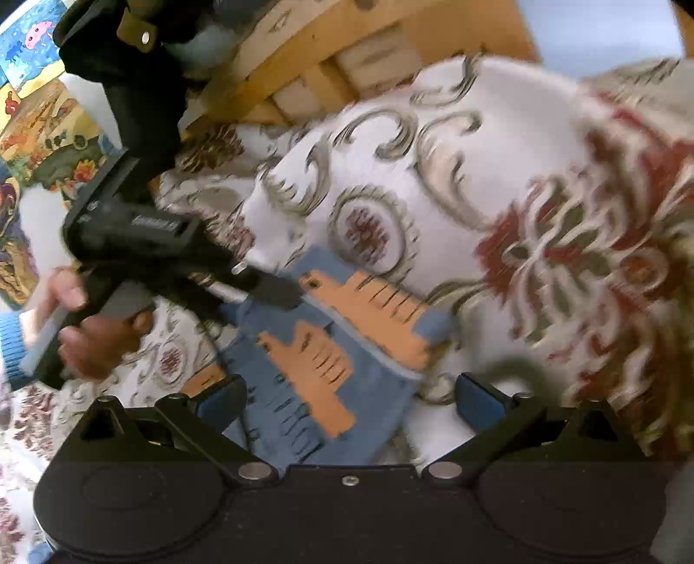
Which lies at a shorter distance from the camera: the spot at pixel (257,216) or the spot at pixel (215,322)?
the spot at pixel (215,322)

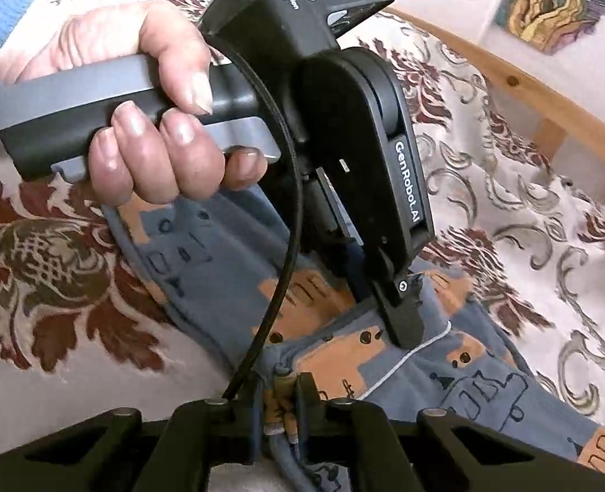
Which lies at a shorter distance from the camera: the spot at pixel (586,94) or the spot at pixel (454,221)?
the spot at pixel (454,221)

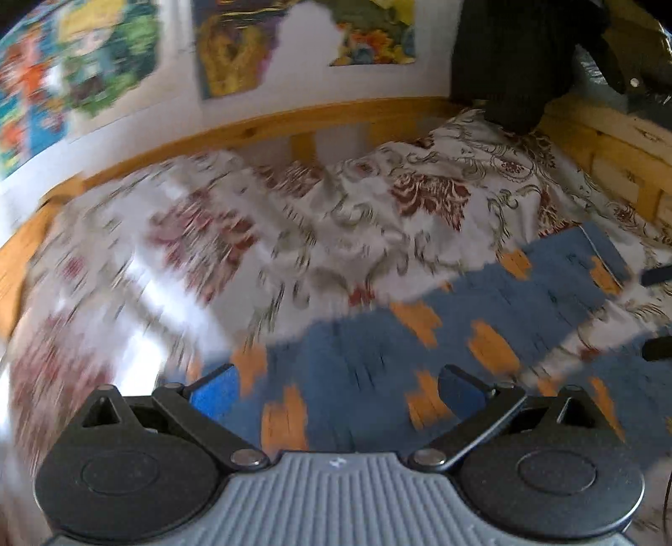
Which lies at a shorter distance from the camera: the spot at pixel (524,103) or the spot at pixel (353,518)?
the spot at pixel (353,518)

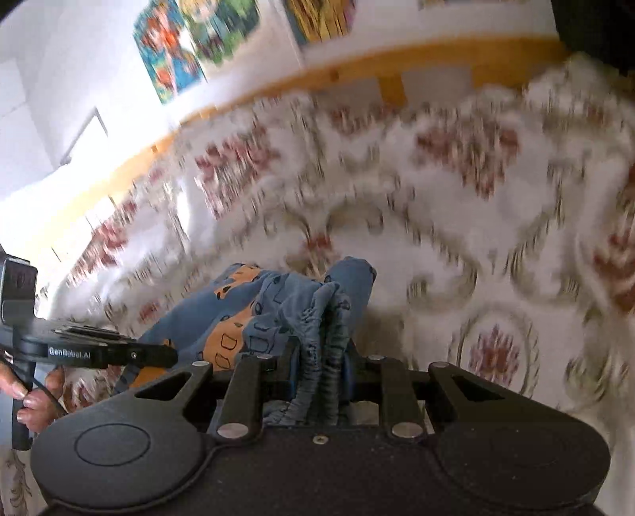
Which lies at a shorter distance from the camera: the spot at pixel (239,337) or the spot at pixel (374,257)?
the spot at pixel (239,337)

